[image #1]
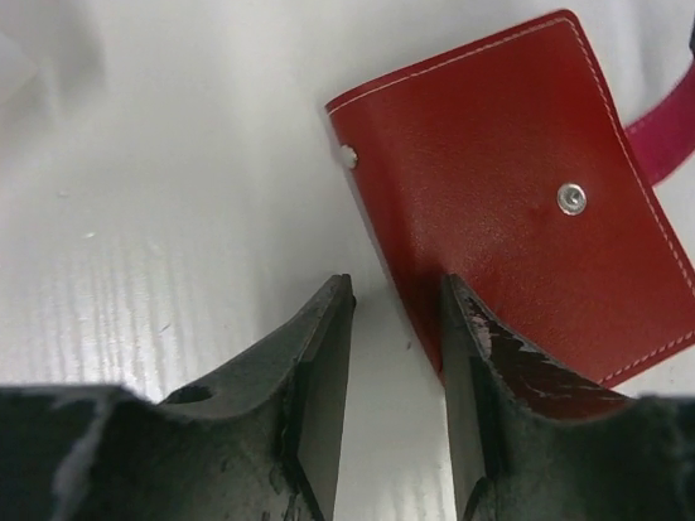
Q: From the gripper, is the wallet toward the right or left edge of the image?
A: right
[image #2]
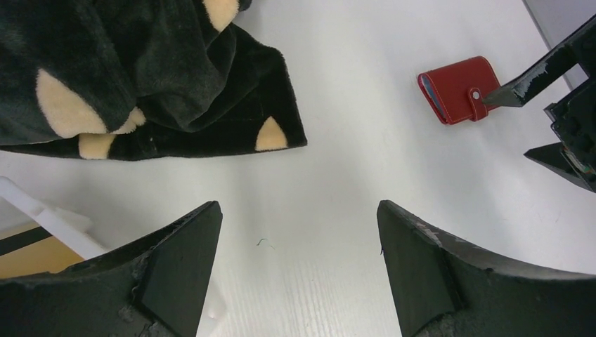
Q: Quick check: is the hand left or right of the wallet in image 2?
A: left
